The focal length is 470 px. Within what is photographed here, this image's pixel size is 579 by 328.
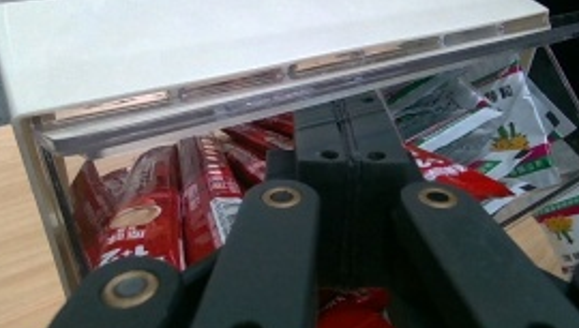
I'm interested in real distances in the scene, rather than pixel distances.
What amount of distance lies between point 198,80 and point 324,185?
82mm

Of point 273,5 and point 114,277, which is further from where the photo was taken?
point 273,5

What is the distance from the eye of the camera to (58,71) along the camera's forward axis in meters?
0.146

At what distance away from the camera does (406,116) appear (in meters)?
0.227

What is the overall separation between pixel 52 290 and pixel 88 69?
0.262 metres

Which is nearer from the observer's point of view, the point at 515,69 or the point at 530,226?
the point at 515,69

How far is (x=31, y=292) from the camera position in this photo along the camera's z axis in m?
0.350

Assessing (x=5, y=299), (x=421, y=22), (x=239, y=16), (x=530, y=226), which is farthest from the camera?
(x=530, y=226)

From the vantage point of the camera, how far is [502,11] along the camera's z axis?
241mm

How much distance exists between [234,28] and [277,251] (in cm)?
13.5

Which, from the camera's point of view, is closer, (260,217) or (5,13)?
(260,217)

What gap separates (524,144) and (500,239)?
0.197 meters

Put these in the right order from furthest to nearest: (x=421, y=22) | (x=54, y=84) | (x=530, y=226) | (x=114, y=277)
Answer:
(x=530, y=226) → (x=421, y=22) → (x=54, y=84) → (x=114, y=277)

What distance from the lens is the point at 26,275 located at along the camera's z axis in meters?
0.358

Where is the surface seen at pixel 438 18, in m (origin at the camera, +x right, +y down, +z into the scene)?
(0.073, -0.071, 0.221)

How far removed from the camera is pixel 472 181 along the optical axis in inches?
6.32

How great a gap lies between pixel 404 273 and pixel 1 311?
35.0 cm

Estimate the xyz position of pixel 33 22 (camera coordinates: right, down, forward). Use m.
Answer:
(-0.090, -0.050, 0.162)

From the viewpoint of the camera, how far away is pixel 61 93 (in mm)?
139

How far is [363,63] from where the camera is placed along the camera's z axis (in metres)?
0.197

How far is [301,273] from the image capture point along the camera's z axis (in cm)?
6.1

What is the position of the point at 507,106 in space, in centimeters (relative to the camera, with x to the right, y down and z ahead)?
(11.6, -3.1, 24.3)

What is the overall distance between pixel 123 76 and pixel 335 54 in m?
0.082
